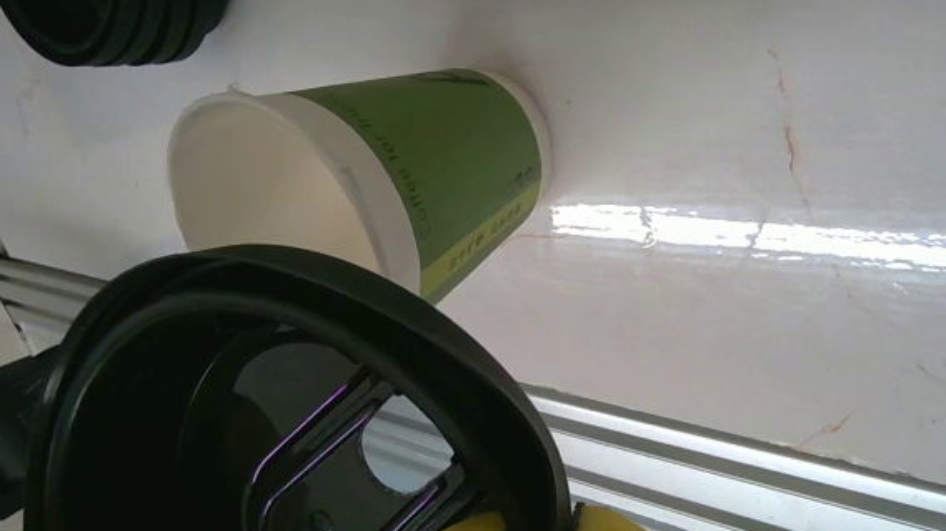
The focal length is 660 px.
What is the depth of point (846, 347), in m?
0.224
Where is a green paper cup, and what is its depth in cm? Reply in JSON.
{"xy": [402, 177], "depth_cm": 16.9}
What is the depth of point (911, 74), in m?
0.178
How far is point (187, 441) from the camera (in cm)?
11.0
